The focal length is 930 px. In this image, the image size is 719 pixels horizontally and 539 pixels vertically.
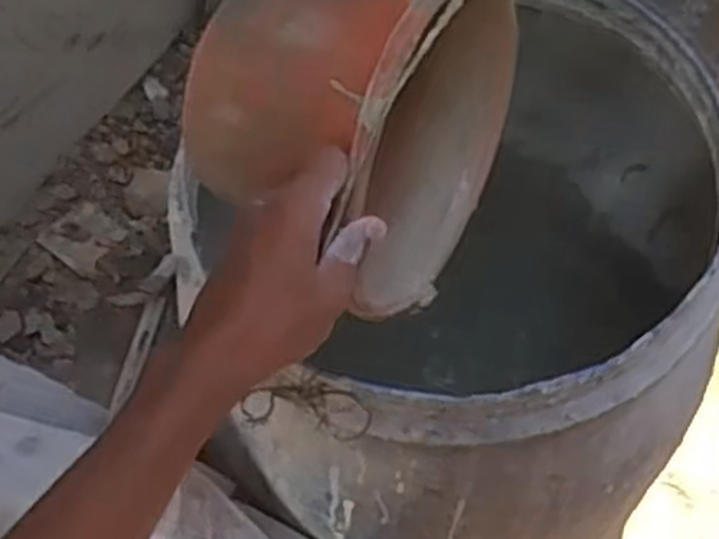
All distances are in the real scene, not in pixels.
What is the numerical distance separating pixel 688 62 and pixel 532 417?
0.385 metres

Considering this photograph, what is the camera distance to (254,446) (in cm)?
86.5

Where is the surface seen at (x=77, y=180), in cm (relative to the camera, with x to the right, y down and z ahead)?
(-60.3, -18.7, 201.3)

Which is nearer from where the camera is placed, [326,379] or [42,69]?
[326,379]

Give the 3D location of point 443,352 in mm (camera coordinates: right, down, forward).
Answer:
(115, 114, 1266)

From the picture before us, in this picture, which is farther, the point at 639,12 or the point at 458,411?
the point at 639,12

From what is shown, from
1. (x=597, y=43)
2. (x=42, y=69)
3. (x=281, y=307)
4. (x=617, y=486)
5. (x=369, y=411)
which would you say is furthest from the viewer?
(x=42, y=69)

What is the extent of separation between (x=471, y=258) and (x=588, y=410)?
0.557 metres

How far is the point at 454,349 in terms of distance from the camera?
126.8cm

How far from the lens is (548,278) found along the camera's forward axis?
49.53 inches

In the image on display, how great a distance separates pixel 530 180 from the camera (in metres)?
1.245

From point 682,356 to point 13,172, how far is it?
1490 millimetres

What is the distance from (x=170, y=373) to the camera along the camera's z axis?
0.455 metres

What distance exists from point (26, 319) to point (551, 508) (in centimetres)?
124.8

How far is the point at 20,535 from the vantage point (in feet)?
1.352

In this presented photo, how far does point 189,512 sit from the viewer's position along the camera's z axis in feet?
2.513

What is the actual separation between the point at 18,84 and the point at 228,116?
1.399 meters

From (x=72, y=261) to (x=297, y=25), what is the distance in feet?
4.648

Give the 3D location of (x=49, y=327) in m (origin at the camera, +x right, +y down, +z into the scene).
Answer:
(-0.585, 0.112, 1.766)

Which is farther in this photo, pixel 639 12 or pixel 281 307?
pixel 639 12

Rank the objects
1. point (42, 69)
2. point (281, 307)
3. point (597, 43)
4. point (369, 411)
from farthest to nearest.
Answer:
1. point (42, 69)
2. point (597, 43)
3. point (369, 411)
4. point (281, 307)

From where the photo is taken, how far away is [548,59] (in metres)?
1.192

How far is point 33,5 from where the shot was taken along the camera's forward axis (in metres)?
1.825
